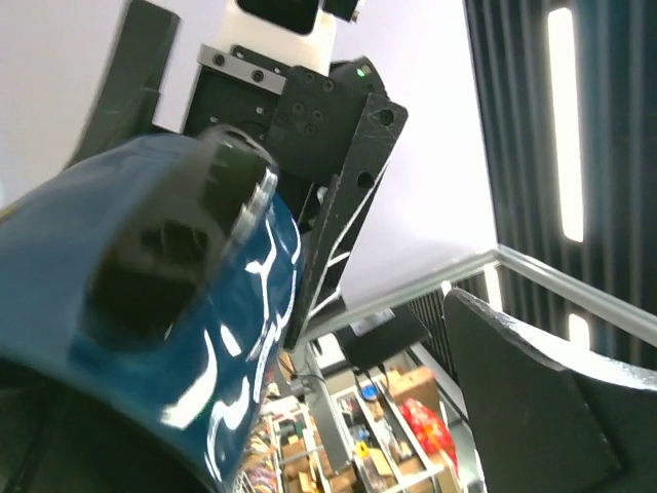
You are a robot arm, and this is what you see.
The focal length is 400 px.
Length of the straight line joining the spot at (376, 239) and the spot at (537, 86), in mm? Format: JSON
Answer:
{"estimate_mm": 1709}
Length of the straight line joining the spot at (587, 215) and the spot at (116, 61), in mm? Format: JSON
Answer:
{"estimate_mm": 2415}
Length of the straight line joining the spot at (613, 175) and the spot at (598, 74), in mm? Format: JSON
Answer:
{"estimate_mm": 461}
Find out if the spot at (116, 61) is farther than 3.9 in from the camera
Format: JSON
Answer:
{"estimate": true}
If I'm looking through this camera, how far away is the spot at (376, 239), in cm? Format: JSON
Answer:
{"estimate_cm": 90.0}
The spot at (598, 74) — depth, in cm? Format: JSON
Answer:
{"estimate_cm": 171.9}
